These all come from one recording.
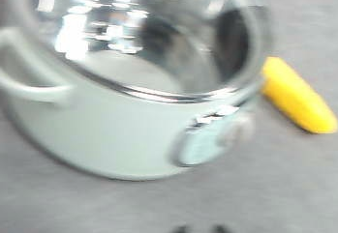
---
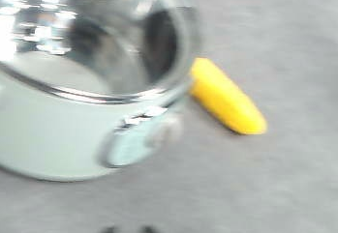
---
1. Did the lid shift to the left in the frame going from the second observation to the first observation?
No.
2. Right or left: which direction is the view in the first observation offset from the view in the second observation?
Left.
